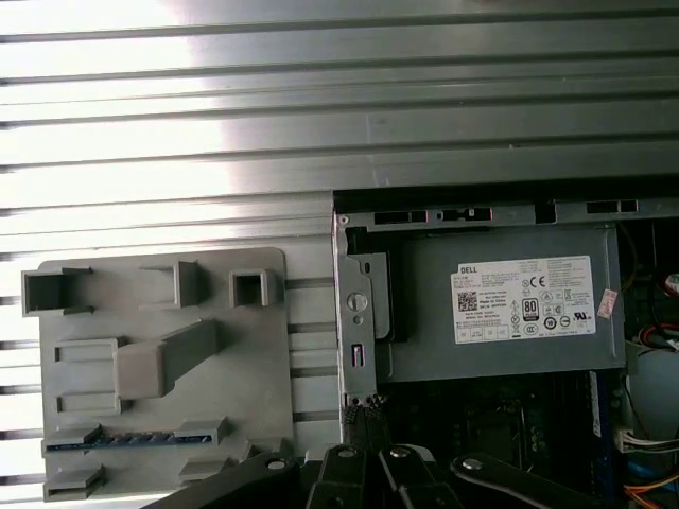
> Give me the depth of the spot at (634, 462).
13.4 in
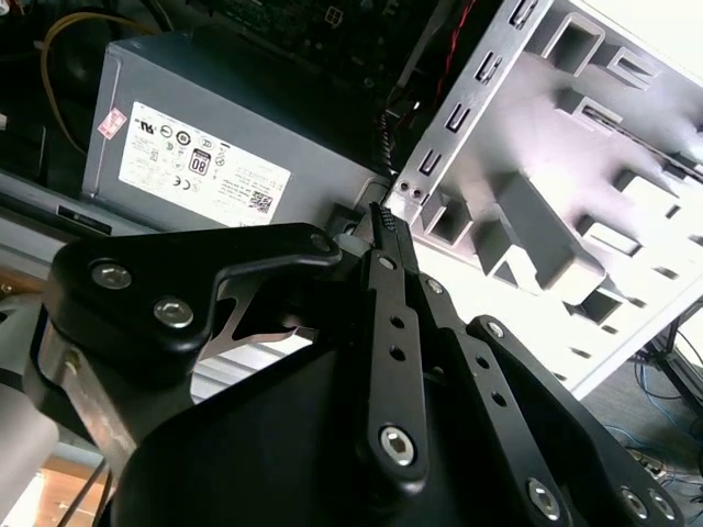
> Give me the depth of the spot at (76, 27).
12.4 in
